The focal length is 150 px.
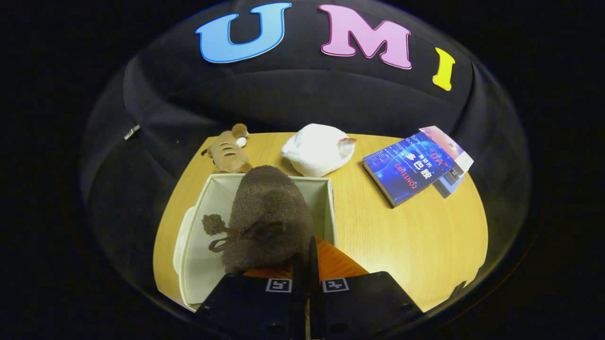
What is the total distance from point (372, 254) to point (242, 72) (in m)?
0.71

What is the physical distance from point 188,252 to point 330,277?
193mm

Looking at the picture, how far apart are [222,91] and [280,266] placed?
63.0cm

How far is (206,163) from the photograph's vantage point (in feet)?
1.58

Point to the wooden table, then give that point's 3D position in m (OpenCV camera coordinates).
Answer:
(401, 236), at (0.226, 0.164, 0.292)

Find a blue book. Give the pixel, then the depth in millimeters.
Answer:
[410, 166], 356 millimeters

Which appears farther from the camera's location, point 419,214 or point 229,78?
point 229,78

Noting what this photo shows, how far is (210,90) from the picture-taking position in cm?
41.9

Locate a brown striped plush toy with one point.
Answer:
[227, 150]

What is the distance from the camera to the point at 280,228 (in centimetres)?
11.7

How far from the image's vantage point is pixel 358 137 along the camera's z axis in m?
0.55

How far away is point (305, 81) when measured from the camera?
432 mm

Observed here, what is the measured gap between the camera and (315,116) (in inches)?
21.90

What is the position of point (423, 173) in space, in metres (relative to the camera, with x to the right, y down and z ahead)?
(0.318, -0.010, 0.334)

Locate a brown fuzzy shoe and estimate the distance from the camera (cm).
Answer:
[269,217], 12.3 cm

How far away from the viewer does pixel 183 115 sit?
0.49m

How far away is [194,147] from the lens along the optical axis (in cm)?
64.5

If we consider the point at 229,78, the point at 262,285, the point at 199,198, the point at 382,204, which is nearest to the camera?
the point at 262,285

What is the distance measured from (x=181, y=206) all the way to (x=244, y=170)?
252 mm

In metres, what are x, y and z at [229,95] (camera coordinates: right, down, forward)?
(-0.291, -0.350, 0.453)

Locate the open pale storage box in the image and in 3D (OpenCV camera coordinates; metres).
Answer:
[198,236], at (-0.155, 0.099, 0.167)

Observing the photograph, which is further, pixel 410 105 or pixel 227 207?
pixel 410 105
